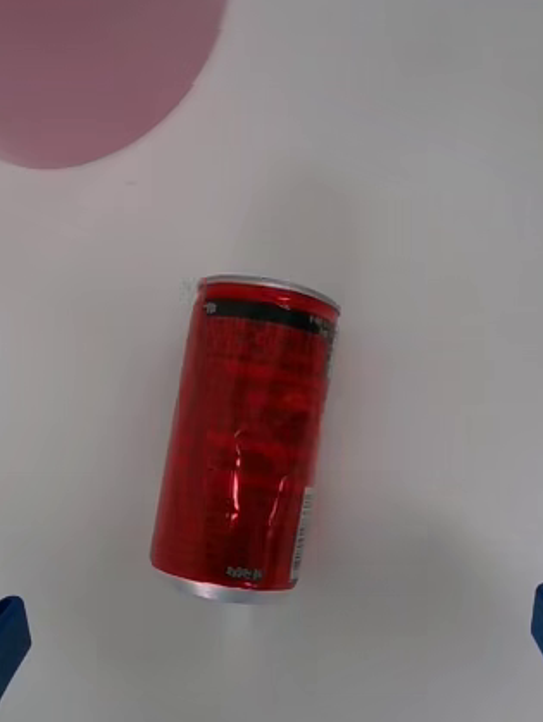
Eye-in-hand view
### Camera distance of the can at (x=247, y=440)?
Close to 8.6 inches.

### From the camera's point of view, is the surface at (x=202, y=361) or the surface at (x=302, y=211) farther away?
The surface at (x=302, y=211) is farther.

### Checking: how far is the surface at (x=335, y=650) from my camera right now?
Estimated at 9.3 inches.

### What's the distance to the surface at (x=364, y=486) from the camera position?
I'd estimate 9.6 inches.

### What's the depth to the surface at (x=414, y=598)?
The depth is 9.0 inches.

### What's the length of the vector from the can at (x=247, y=440) to the surface at (x=221, y=617)?
~3.2 inches

### Tell me how far it is between the surface at (x=302, y=211) and the surface at (x=335, y=650).
I get 6.6 inches.

### distance the surface at (x=414, y=598) and the surface at (x=202, y=361)
Roughly 4.4 inches in a straight line.

